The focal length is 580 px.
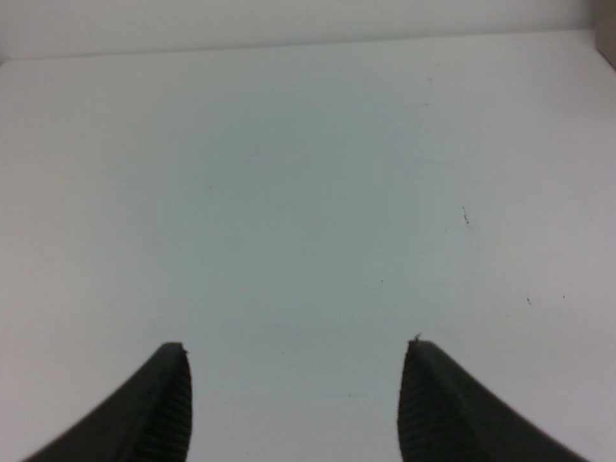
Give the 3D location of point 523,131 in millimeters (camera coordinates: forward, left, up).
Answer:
(434, -157, 72)

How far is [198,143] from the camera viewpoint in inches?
17.53

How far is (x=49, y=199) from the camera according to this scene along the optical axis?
1.315 feet

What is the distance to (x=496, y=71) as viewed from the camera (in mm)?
504

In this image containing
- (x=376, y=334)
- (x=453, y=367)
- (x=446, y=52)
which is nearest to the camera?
(x=453, y=367)

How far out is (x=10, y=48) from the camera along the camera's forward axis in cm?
58.4

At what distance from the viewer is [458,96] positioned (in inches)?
18.82

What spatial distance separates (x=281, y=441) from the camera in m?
0.257

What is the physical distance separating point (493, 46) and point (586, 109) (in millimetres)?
123

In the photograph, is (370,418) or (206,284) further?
(206,284)

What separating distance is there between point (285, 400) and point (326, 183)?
0.171m

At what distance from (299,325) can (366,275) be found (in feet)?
0.171

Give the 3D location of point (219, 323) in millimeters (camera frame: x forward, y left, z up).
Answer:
(309, 48, -50)

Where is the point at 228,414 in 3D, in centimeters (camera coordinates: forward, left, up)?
(26.8, 3.7, -8.6)

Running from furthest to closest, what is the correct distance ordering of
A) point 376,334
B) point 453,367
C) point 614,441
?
point 376,334, point 614,441, point 453,367

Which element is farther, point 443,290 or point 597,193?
point 597,193

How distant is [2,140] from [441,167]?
1.136 feet

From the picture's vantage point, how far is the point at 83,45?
582 mm

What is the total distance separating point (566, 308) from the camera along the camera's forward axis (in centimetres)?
30.9

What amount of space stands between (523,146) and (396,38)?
8.19 inches

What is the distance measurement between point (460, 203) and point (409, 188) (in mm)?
35

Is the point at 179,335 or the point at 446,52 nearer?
the point at 179,335

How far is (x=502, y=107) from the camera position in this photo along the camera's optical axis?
461mm
